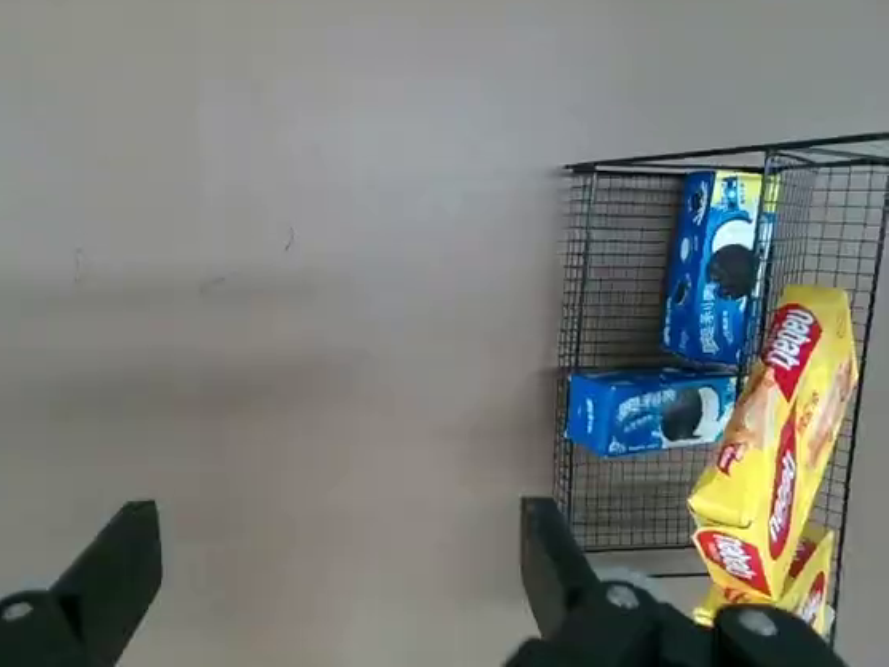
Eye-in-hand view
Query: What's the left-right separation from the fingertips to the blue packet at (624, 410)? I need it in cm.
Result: right: 21.0 centimetres
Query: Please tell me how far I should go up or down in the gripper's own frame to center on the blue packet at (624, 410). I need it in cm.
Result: down: 8.9 centimetres
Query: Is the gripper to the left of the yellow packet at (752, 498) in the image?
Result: yep
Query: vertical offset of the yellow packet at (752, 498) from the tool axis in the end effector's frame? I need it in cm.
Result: down: 8.8 centimetres
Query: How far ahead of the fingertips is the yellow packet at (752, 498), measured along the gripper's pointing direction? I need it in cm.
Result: around 18.6 centimetres
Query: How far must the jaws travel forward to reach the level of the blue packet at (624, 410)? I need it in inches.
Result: around 13.7 inches
